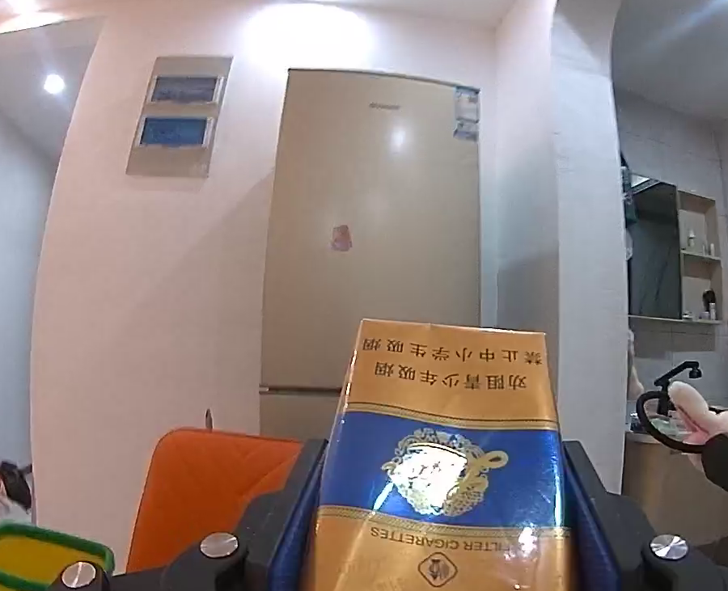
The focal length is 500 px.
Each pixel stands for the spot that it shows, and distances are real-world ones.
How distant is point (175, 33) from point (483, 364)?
6.860 ft

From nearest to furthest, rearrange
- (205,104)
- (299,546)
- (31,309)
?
(299,546) → (205,104) → (31,309)

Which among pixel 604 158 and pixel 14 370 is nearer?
pixel 604 158

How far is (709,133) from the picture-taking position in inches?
77.89

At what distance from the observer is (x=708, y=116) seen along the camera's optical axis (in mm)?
1939

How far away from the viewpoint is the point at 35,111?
2423 millimetres

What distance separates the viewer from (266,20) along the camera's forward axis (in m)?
1.761

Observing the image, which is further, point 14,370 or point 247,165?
point 14,370

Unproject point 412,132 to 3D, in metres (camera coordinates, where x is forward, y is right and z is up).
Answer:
(1.217, 0.114, 0.414)

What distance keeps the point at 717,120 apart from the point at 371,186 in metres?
2.014

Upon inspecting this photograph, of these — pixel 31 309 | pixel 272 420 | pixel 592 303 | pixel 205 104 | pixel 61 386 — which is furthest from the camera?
pixel 31 309

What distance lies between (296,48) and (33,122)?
203.5 cm

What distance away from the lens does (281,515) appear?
0.082 m

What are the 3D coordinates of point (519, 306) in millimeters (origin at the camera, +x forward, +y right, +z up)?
(1534, 495, -32)

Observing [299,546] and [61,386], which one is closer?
[299,546]

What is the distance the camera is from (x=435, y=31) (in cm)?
184.6

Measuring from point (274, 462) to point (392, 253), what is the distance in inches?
24.44

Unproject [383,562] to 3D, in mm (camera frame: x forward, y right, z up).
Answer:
(77, 2, -46)

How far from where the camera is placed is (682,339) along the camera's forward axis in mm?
1777

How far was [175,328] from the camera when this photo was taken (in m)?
1.570

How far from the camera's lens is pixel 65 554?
37.9 cm

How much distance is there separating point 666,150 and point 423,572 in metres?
2.403

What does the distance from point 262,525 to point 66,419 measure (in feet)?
5.829
